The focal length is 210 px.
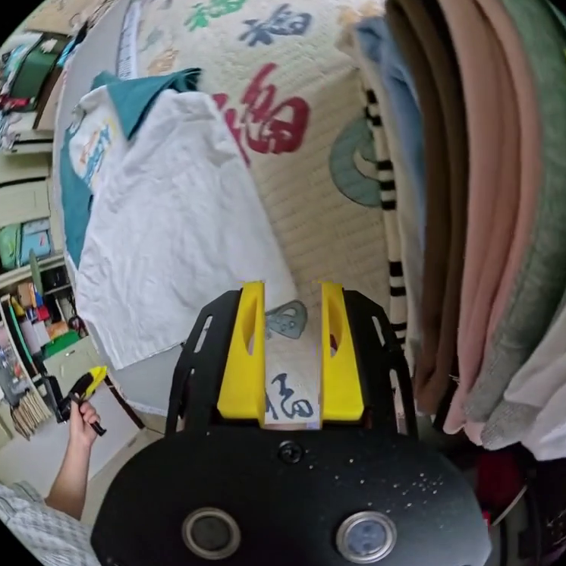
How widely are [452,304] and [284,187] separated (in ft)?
0.63

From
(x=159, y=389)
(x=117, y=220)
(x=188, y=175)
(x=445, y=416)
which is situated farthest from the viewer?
(x=159, y=389)

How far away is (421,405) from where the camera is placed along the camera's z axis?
18.6 centimetres

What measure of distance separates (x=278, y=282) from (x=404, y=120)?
206 mm

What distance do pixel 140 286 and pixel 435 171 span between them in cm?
42.4

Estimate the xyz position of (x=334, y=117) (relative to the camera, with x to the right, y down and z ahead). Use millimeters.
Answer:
(49, -167, 175)

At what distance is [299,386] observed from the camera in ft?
0.95

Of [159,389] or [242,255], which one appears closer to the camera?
[242,255]

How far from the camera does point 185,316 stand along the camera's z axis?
31.8 centimetres

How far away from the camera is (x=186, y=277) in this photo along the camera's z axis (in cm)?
30.0

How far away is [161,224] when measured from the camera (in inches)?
11.53

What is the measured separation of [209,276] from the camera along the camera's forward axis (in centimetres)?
28.7

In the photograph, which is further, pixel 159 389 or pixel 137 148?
pixel 159 389

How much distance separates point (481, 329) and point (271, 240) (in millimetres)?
214

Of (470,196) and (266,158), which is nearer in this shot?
(470,196)

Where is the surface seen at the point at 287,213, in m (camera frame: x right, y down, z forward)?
(0.004, -0.075, 0.226)

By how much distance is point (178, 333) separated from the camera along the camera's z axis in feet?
1.08

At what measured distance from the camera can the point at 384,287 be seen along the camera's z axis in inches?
8.36

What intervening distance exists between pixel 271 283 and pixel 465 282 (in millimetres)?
198

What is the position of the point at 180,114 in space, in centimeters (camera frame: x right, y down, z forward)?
(-14.9, -24.1, 23.4)

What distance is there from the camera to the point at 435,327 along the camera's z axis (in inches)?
6.02

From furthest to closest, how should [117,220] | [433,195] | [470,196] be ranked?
[117,220]
[433,195]
[470,196]

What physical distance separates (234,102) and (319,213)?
0.580 feet
